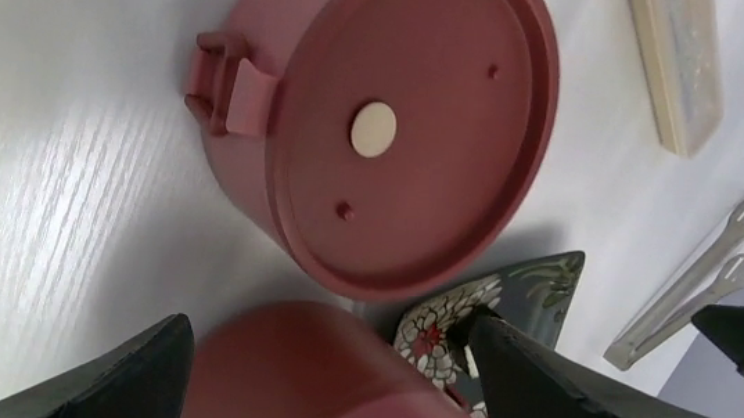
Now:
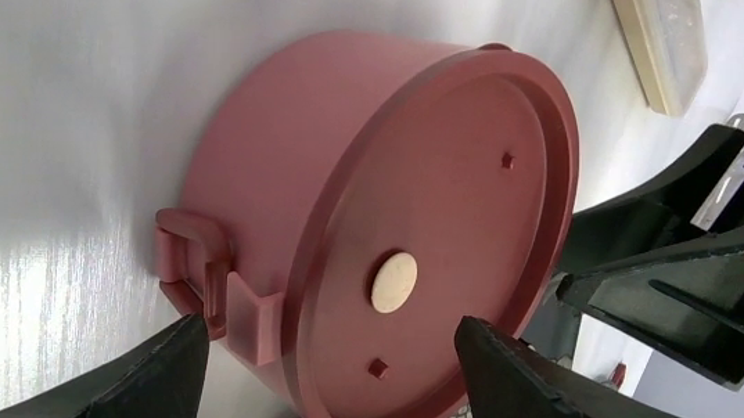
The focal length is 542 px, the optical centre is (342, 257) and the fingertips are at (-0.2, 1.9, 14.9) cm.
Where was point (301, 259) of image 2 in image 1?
[296, 59]
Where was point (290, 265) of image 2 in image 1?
[287, 60]
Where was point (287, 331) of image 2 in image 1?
[274, 113]
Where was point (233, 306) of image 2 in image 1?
[237, 87]
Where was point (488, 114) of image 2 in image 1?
[479, 14]
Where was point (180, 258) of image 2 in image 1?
[208, 75]
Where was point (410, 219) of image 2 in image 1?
[396, 77]
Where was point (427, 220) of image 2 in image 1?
[411, 86]
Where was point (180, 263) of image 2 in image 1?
[207, 79]
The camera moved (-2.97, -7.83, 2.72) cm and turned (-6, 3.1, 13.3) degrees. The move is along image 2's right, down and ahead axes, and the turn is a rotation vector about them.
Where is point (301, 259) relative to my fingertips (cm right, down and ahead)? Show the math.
Same point in image 1: (296, 59)
Lens distortion: small
Corrected for the turn = (296, 59) rotated by (6, -3.1, -13.3) degrees = (210, 11)
Shift in y = 11 - 259 = -248 px
Pixels from centre = 11 - 257 = -246 px
Depth = (focal length * move down - pixels from centre * move ahead) / shift = (542 * (-7.83) - (-246) * 2.72) / (-248) = (-4243.86 - (-669.12)) / (-248) = -3574.74 / (-248) = 14.4 cm
Right of the camera = (x - centre x) * depth / focal length = (301 - 342) * 14.4 / 542 = -1.1 cm
Down from the camera = (y - centre y) * depth / focal length = (259 - 257) * 14.4 / 542 = 0.1 cm
Offset = (right, down, depth) - fingertips = (-1.1, 0.1, 14.4) - (-0.2, 1.9, 14.9) = (-0.9, -1.8, -0.5) cm
Between the fingers? maybe
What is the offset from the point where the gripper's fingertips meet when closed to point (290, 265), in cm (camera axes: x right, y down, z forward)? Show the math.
Same point in image 1: (287, 60)
Lens distortion: small
Corrected for the turn = (287, 60) rotated by (6, -3.1, -13.3) degrees = (201, 14)
Shift in y = 14 - 265 = -251 px
Pixels from centre = 14 - 257 = -243 px
Depth = (focal length * move down - pixels from centre * move ahead) / shift = (542 * (-7.83) - (-243) * 2.72) / (-251) = (-4243.86 - (-660.96)) / (-251) = -3582.9 / (-251) = 14.3 cm
Right of the camera = (x - centre x) * depth / focal length = (290 - 342) * 14.3 / 542 = -1.4 cm
Down from the camera = (y - centre y) * depth / focal length = (265 - 257) * 14.3 / 542 = 0.2 cm
Offset = (right, down, depth) - fingertips = (-1.4, 0.2, 14.3) - (-0.2, 1.9, 14.9) = (-1.2, -1.7, -0.6) cm
Between the fingers? maybe
